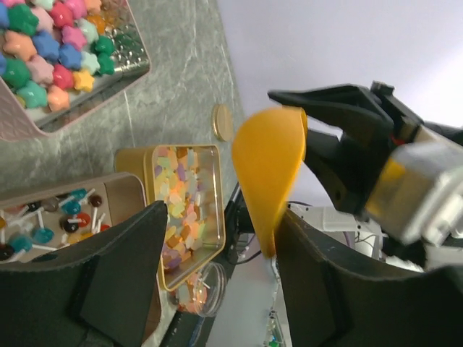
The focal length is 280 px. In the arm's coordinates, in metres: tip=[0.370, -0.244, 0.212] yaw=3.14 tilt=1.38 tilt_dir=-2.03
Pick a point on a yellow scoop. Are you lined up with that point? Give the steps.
Yellow scoop: pixel (269, 144)
Spot straight below the gripper: (6, 214)
Gap right in the image: about -0.011 m, ignoring height (the point only appears right of the landing spot because of the viewpoint)
Gap up in the image: about 0.029 m
Image right, in the arm's axes = (cos(yaw), sin(yaw)) = (cos(3.14), sin(3.14)) = (-1.000, 0.002)
Image up, in the arm's axes = (-sin(yaw), cos(yaw)) = (-0.002, -1.000)
Move = gap right * image right + gap up * image up = -0.011 * (-1.000, 0.002) + 0.029 * (-0.002, -1.000) = (0.011, -0.029) m
Target = tip + move = (0.370, -0.244) + (0.011, -0.029) = (0.381, -0.273) m
Distance to move = sqrt(0.011^2 + (-0.029)^2) = 0.031 m
Lined up (within 0.02 m)? 0.031 >= 0.02, so no
